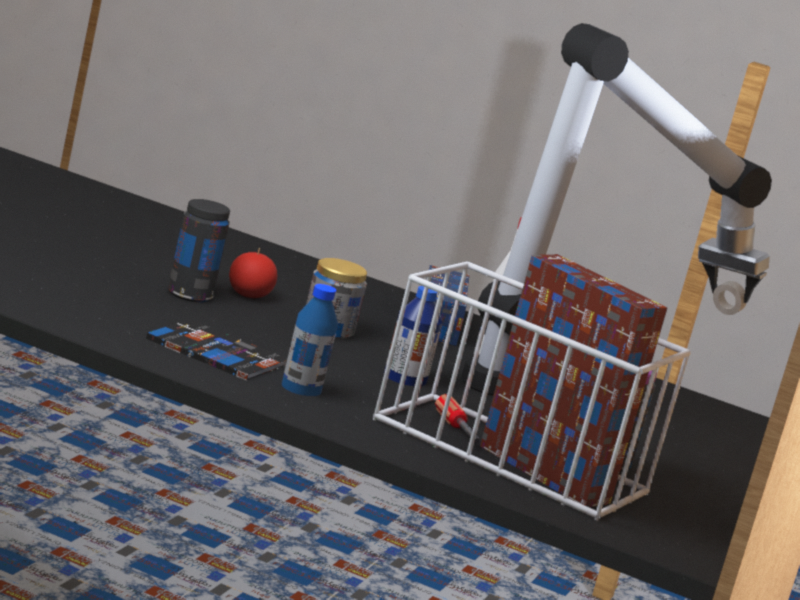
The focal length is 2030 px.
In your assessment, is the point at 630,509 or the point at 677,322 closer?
the point at 630,509

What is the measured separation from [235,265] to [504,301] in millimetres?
453

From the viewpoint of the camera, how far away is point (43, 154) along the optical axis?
626.5cm

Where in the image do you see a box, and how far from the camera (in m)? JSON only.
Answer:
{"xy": [590, 324], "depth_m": 2.671}

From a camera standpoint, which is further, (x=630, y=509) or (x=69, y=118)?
(x=69, y=118)

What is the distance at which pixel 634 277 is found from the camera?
238.21 inches

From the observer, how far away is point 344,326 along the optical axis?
3108 mm

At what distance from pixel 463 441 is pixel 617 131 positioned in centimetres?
325.1

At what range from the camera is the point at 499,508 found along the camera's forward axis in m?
2.634

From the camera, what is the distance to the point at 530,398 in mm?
2749

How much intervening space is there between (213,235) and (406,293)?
17.55 inches

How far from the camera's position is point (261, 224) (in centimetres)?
620.4

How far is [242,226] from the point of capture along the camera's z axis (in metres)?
6.215

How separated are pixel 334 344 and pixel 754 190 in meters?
0.704

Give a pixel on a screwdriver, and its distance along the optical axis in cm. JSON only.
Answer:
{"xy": [455, 415], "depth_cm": 285.2}

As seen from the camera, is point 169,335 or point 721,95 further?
point 721,95

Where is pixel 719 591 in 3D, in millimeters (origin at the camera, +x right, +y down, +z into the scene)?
(398, 364, 2533)

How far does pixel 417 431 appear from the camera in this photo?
2.786 meters

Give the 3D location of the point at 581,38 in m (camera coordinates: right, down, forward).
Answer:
(0.262, -0.377, 2.927)
